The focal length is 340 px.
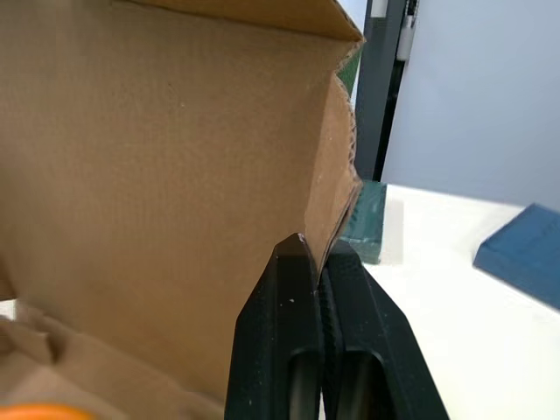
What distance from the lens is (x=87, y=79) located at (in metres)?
0.146

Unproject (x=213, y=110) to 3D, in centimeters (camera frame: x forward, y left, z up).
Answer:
(12.6, 2.5, 3.7)

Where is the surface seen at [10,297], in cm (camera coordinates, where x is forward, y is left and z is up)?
(25.5, 20.5, -6.5)

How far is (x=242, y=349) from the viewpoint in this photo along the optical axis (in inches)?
2.40

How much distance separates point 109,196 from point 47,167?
0.043m

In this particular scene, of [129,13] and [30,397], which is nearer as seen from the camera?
[129,13]

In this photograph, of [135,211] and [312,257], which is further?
[135,211]

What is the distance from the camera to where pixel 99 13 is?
135 millimetres

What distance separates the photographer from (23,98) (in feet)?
0.536

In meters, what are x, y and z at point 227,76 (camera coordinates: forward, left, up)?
(0.118, 0.019, 0.047)

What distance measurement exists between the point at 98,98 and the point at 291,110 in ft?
0.303

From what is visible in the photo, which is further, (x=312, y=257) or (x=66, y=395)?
(x=66, y=395)

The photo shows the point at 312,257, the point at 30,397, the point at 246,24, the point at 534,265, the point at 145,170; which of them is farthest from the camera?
the point at 534,265

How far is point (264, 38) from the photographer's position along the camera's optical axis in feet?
0.351

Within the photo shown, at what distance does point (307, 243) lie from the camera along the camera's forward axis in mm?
84

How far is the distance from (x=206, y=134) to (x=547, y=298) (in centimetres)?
43.4

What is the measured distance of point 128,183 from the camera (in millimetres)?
159

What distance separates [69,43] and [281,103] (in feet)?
0.335

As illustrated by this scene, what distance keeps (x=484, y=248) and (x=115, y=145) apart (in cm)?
42.7

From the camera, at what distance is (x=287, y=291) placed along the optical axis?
0.067 m

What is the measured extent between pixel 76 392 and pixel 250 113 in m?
0.242

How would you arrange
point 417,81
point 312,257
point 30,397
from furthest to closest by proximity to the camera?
point 417,81 > point 30,397 > point 312,257

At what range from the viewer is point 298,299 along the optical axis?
0.215 ft
